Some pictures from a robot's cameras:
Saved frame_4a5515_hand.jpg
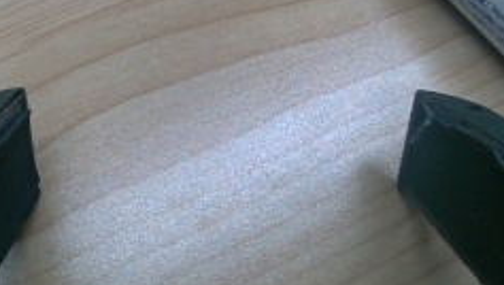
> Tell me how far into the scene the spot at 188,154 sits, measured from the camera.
4.2 inches.
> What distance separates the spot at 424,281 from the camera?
4.1 inches.
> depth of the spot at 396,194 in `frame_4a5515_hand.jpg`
4.4 inches.
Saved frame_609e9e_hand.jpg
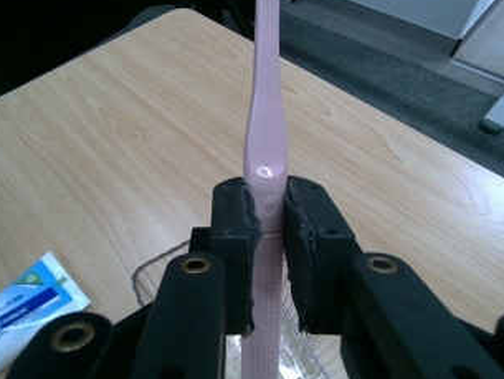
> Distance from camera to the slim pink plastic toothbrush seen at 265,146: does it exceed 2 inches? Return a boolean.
True
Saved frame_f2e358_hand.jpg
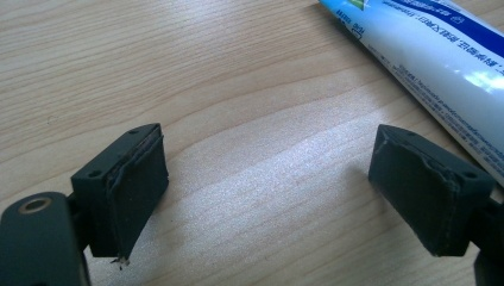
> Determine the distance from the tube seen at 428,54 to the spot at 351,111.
1.5 inches.
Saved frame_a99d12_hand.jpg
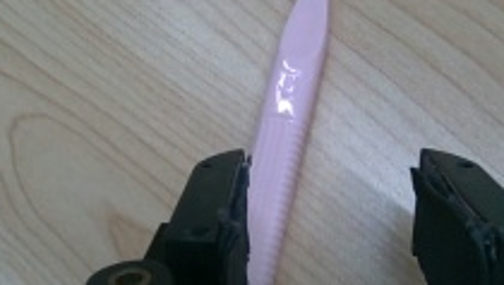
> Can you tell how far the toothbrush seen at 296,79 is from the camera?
5.5 inches.
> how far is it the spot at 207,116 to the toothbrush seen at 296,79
1.0 inches.
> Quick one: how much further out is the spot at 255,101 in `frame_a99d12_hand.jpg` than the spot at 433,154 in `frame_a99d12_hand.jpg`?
1.8 inches.
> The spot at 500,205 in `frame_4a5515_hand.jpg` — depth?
3.0 inches.
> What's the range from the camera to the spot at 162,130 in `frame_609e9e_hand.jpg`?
14.5 inches.
